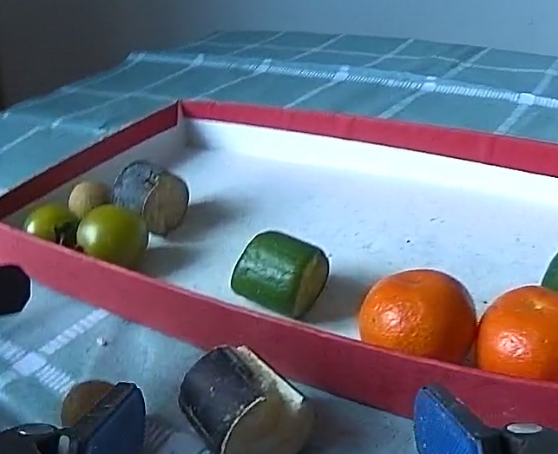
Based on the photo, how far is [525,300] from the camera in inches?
8.68

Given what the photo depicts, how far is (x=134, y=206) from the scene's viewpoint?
340mm

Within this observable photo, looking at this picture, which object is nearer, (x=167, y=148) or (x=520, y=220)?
(x=520, y=220)

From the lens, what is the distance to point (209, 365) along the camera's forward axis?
212 millimetres

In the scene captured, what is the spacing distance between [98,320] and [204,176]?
15.0cm

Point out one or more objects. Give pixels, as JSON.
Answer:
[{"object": "small brownish fruit", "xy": [84, 401]}]

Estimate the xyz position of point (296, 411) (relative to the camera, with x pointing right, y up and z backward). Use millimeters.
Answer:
(5, -59, -201)

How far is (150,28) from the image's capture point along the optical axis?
1062mm

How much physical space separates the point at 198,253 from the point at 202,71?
38.5 centimetres

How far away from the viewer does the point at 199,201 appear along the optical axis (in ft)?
1.270

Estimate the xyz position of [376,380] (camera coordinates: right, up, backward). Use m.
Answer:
(0.033, -0.052, -0.216)

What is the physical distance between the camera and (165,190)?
0.344 metres

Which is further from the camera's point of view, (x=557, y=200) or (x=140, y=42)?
(x=140, y=42)

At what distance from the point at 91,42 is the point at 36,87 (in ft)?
0.547

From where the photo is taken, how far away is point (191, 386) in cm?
21.0

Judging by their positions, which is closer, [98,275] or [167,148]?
[98,275]

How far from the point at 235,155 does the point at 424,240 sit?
0.535 feet

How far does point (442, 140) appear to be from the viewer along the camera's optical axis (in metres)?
0.374
